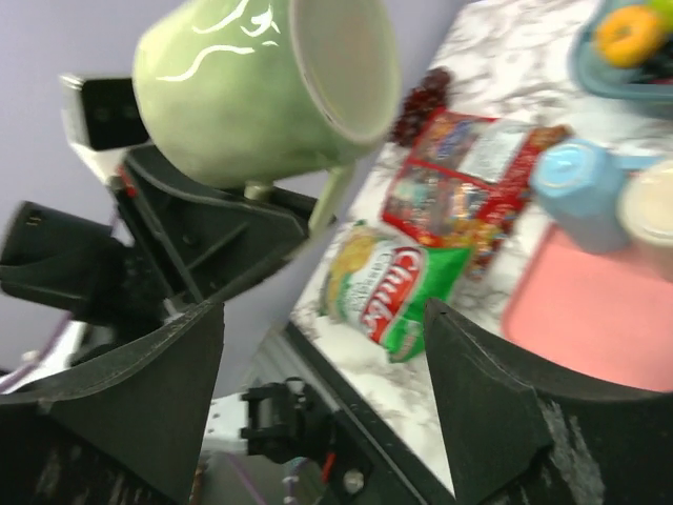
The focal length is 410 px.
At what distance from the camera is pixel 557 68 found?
0.571 metres

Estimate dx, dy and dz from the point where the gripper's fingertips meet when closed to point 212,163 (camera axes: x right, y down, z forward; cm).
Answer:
(-5.0, -6.0, 3.4)

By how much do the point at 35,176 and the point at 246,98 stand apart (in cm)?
58.8

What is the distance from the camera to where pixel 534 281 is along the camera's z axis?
470 millimetres

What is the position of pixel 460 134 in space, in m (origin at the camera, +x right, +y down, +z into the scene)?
(0.174, -0.174, 0.594)

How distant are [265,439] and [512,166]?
462 mm

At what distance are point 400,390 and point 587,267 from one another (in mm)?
274

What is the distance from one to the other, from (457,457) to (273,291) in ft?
2.419

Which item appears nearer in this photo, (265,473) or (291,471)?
(291,471)

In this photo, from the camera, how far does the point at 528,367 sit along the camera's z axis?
0.273 ft

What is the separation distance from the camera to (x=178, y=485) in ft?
0.347

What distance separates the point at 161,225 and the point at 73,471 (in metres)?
0.178

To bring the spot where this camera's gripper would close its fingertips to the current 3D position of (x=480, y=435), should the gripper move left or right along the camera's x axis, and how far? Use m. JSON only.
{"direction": "right", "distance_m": 0.037}

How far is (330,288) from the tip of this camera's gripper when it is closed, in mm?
475

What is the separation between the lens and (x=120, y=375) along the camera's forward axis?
3.24 inches

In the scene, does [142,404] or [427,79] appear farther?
[427,79]

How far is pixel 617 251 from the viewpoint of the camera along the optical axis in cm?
41.7

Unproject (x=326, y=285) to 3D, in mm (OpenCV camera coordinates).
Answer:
(-20, 48, 643)

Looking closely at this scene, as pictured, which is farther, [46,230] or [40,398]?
[46,230]

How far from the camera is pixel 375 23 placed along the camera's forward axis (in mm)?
178

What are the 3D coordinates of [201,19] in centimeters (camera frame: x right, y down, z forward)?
(-5.3, -9.0, 15.6)

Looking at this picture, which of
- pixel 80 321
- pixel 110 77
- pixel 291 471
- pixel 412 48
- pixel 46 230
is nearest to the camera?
pixel 110 77

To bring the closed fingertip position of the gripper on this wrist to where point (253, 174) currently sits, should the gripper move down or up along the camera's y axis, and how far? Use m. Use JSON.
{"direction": "up", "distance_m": 0.056}

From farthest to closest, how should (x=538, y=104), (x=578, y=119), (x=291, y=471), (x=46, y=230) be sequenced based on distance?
(x=291, y=471) > (x=538, y=104) > (x=578, y=119) > (x=46, y=230)

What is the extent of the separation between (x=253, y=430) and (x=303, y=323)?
0.287 metres

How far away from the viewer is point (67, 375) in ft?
0.274

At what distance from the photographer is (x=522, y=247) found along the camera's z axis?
50.2 centimetres
